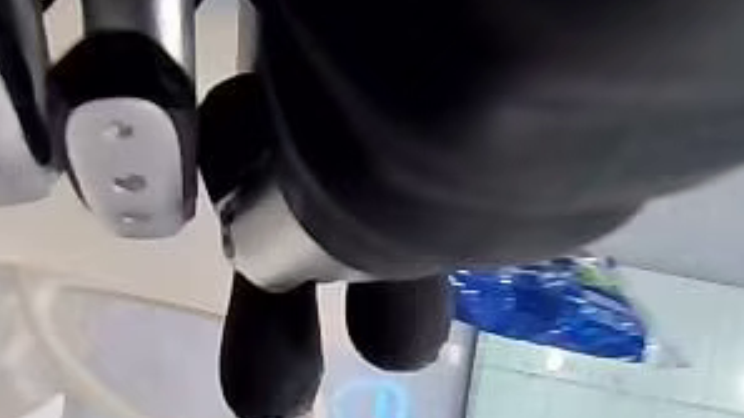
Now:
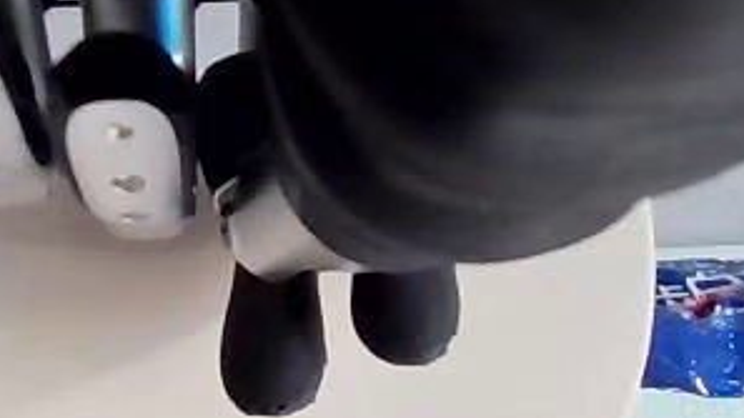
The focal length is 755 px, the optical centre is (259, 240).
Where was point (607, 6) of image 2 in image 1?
on the gripper
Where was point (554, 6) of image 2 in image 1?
on the gripper
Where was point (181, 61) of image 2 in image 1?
on the gripper
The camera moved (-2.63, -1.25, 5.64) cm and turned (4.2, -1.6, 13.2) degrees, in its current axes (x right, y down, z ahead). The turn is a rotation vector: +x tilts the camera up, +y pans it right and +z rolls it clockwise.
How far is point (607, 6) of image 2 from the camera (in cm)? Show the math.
Match in image 1: it moves with the camera, so can't triangulate
Estimated depth ~ 5.5 cm
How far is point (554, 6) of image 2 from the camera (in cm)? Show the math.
Match in image 1: it moves with the camera, so can't triangulate
Estimated depth ~ 5.6 cm
